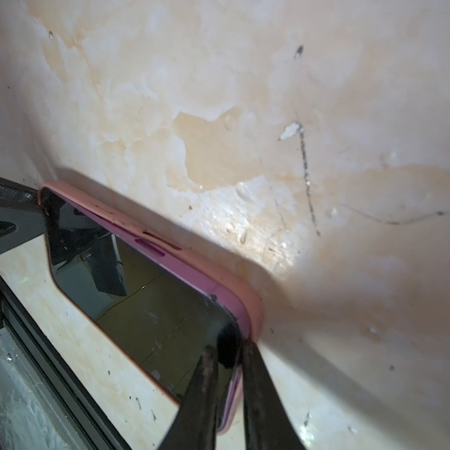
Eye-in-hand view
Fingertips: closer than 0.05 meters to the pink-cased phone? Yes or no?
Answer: yes
